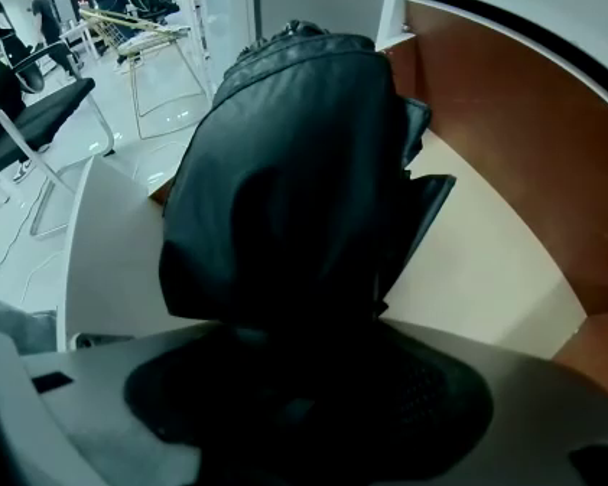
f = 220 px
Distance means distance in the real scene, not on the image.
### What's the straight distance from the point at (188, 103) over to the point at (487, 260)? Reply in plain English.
They're about 1.52 m apart.

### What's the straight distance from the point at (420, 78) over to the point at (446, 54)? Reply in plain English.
They're about 0.04 m apart.

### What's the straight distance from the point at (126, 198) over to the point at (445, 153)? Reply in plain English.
They're about 0.28 m apart.

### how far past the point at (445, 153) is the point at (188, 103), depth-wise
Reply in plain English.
0.89 m.

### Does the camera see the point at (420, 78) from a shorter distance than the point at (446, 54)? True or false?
False.

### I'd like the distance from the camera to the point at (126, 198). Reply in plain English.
I'd say 0.14 m.

